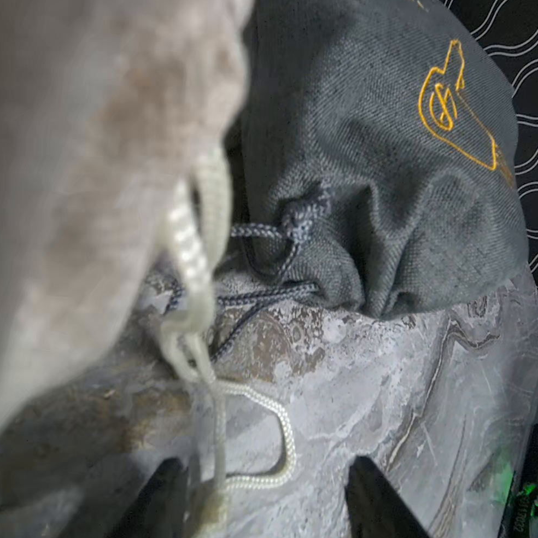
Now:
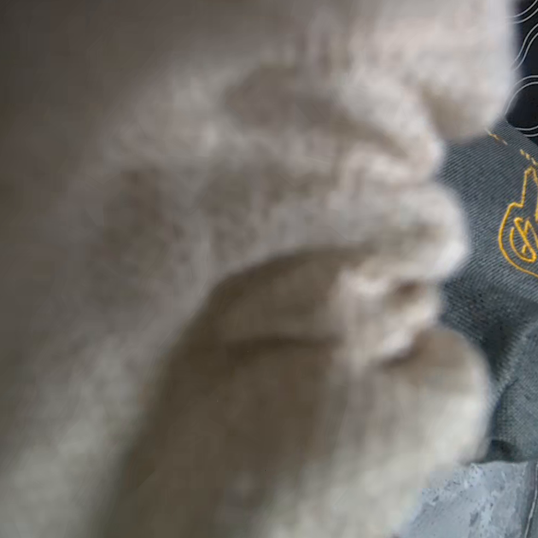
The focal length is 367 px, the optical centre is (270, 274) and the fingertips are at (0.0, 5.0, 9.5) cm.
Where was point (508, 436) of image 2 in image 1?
[412, 286]
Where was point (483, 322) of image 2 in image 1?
[395, 174]
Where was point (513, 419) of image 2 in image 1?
[417, 270]
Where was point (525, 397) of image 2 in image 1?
[429, 249]
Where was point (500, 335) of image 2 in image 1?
[409, 185]
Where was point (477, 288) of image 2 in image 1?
[392, 142]
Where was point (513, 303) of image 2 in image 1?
[424, 155]
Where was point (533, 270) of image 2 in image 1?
[449, 138]
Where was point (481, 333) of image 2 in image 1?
[392, 185]
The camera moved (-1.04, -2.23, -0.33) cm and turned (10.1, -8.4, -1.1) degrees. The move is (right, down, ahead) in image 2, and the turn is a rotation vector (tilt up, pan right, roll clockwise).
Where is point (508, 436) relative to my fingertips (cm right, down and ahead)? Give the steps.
Match in image 1: (412, 286)
Lens distortion: small, but non-square pixels can throw off triangulation
Estimated depth ≈ 11.6 cm
Right of the camera ≈ 7.5 cm
Down from the camera ≈ 4.8 cm
Offset = (right, down, depth) - fingertips = (7.5, 4.8, 11.6) - (0.0, 5.0, 9.5) = (7.5, -0.2, 2.1) cm
Would closing now pinch that exact spot? no
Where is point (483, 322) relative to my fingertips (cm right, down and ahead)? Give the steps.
Match in image 1: (395, 174)
Lens distortion: small, but non-square pixels can throw off triangulation
Estimated depth ≈ 11.3 cm
Right of the camera = (x - centre x) · depth / focal length = (483 - 270) · 11.3 / 367 = 6.6 cm
Down from the camera = (y - centre y) · depth / focal length = (322 - 274) · 11.3 / 367 = 1.5 cm
Offset = (right, down, depth) - fingertips = (6.6, 1.5, 11.3) - (0.0, 5.0, 9.5) = (6.6, -3.5, 1.8) cm
Would closing now pinch that exact spot? no
